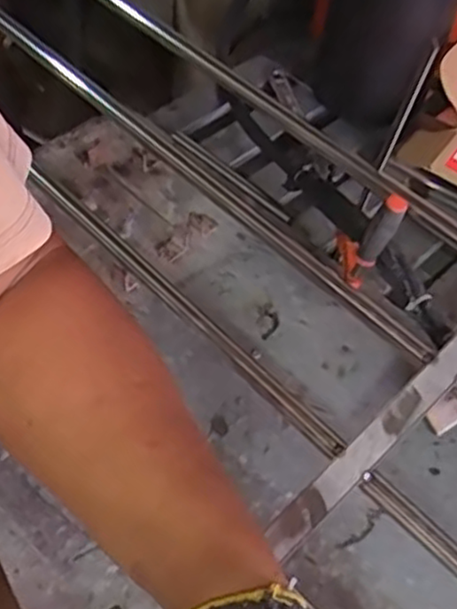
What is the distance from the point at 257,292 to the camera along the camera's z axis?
678 millimetres

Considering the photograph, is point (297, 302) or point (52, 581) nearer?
point (52, 581)

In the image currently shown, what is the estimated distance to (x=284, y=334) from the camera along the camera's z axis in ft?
2.133

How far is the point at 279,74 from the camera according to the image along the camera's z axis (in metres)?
0.902

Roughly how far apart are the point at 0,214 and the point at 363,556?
1.224ft

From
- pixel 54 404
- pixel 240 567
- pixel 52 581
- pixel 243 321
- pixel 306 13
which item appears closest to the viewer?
pixel 240 567

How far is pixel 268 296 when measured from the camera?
26.60 inches

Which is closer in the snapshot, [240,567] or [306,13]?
[240,567]

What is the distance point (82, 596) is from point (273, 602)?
26.9cm

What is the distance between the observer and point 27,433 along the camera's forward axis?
0.357 meters

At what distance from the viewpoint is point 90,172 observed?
76.1cm

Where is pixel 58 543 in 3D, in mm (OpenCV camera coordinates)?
(-128, 180, 522)

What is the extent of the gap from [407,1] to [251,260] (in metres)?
0.298

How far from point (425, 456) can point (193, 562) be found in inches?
13.35

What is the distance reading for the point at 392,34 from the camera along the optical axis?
2.420 feet

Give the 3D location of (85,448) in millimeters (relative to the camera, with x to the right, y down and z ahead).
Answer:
(-70, 71, 342)

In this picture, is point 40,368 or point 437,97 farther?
point 437,97

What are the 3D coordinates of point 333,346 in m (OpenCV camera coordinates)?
(0.095, 0.038, 0.646)

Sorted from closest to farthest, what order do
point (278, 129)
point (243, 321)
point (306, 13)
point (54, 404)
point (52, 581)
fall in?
point (54, 404), point (52, 581), point (243, 321), point (278, 129), point (306, 13)

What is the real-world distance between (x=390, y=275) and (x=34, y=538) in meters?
0.369

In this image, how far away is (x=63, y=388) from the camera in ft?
1.160

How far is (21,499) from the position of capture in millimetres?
539

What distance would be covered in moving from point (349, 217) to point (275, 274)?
0.093 meters
